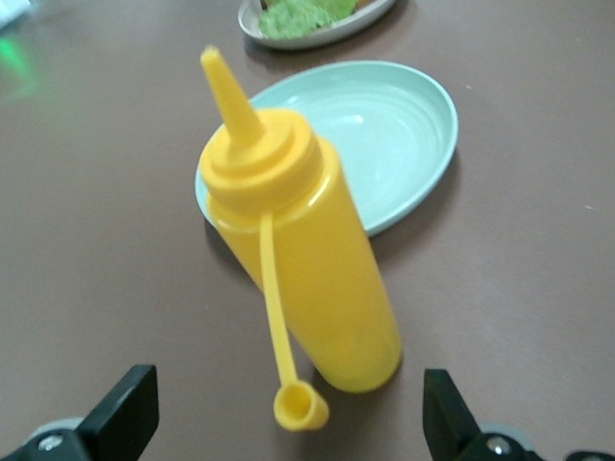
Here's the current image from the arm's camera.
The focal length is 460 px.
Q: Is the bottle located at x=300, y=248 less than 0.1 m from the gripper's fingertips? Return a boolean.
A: true
